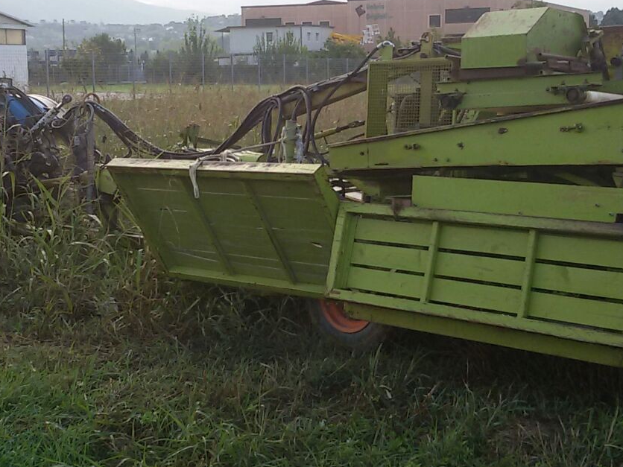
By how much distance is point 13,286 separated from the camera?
600cm

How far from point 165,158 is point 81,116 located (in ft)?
4.05

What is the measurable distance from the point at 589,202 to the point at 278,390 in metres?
1.71

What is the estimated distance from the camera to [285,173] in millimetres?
4668

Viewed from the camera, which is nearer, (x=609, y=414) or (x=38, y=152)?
(x=609, y=414)

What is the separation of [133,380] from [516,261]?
1.95m

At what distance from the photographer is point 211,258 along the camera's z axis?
210 inches

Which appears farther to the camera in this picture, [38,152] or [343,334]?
[38,152]

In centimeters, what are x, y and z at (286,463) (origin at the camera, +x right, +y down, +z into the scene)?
(-10, 93, 374)

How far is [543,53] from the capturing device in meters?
4.37

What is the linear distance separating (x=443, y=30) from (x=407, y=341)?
1.79m

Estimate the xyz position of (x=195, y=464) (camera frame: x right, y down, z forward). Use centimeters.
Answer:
(-47, 93, 374)

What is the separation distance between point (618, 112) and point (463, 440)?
154 cm

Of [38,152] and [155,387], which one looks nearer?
[155,387]

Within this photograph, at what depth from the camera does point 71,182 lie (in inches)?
257

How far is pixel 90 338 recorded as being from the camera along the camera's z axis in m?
5.37

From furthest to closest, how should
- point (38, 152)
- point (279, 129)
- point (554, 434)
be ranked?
point (38, 152), point (279, 129), point (554, 434)

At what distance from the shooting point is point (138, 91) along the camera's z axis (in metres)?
12.6

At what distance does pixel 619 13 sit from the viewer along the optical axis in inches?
278

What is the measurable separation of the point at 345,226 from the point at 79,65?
471 inches

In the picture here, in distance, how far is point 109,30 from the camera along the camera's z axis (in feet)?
169

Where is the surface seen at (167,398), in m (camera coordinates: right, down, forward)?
(-0.68, 0.78, 4.36)

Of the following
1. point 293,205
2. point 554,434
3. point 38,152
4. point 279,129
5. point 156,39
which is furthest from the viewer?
point 156,39
